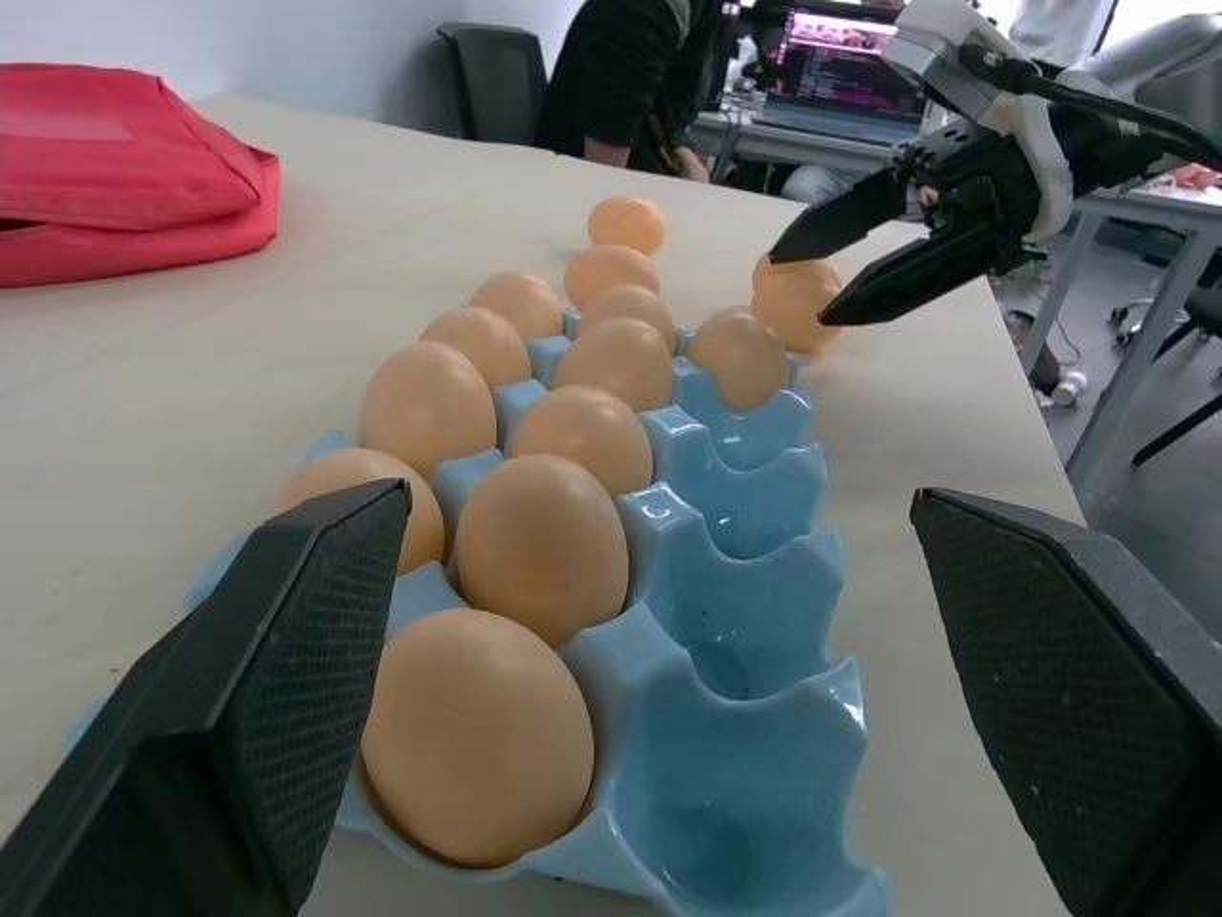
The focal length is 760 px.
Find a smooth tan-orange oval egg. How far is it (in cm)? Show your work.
Location: (413, 390)
Opposite edges: (361, 442), (481, 380)
Size in the image = √((481 − 361)² + (442 − 380)²) = 135 px
True size ≈ 3.4 cm
Depth = focal length × true size ÷ size in the image = 760 × 3.4 ÷ 135 = 19.1 cm
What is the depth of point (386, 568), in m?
0.099
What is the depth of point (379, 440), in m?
0.182
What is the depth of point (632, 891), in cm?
10.2
